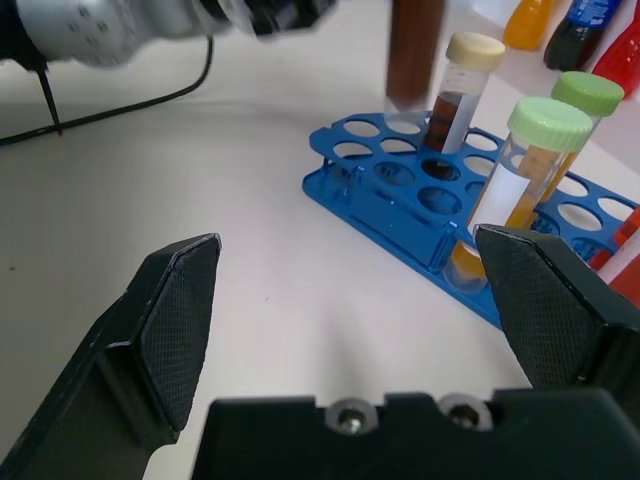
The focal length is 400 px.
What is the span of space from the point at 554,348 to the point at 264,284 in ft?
0.587

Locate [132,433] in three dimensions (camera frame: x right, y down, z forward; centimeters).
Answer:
(-3.0, 3.2, 6.5)

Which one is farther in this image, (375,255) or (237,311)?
(375,255)

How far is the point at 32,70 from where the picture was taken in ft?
0.864

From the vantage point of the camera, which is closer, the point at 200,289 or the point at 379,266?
the point at 200,289

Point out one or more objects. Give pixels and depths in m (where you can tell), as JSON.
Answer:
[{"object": "green cap", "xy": [550, 124], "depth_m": 0.172}, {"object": "brown tube", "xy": [414, 56]}]

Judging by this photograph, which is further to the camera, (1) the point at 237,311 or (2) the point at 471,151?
(2) the point at 471,151

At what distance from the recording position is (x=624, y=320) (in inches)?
2.38

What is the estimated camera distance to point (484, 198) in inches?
8.36

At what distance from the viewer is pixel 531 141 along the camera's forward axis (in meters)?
0.180

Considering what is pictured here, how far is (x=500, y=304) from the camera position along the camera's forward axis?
0.091 metres

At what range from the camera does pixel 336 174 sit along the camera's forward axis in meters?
0.306

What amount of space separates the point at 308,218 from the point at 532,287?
213 millimetres

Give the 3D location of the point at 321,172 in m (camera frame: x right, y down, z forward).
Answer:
(0.004, -0.052, 0.310)

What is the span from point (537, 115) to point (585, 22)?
55.1 centimetres

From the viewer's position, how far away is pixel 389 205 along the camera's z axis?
0.251m

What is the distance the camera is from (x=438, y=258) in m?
0.247

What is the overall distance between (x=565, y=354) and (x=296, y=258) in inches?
7.64
